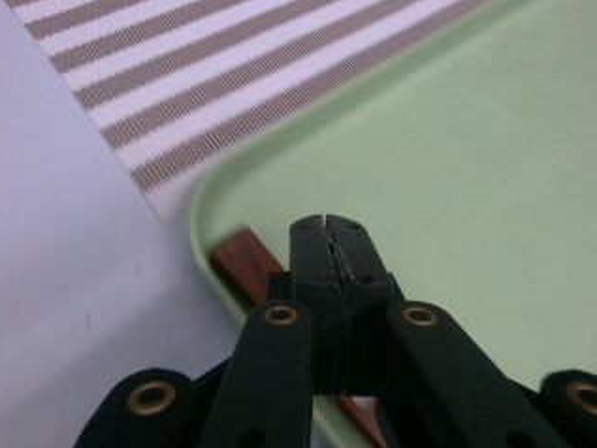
Input: So which is further, the spot at pixel [503, 354] or the spot at pixel [554, 379]? Answer in a sentence.
Output: The spot at pixel [503, 354] sits farther back.
Input: Quick check: how far is the spot at pixel [40, 189] from the spot at pixel [554, 379]? Tell me briefly.
Output: Somewhere around 160 mm.
Input: How far back from the lens is the spot at pixel [40, 189]? Tell me briefly.
Output: Approximately 145 mm.
Input: What is the depth value of the spot at pixel [426, 249]? Answer in a sentence.
Output: It's 157 mm away.
Input: What's the range from the camera to the spot at pixel [522, 349]? Tell me briefly.
Output: Roughly 145 mm from the viewpoint.
Input: is the spot at pixel [17, 127] behind the spot at pixel [283, 57] depth-wise
(yes/no)
Output: No.
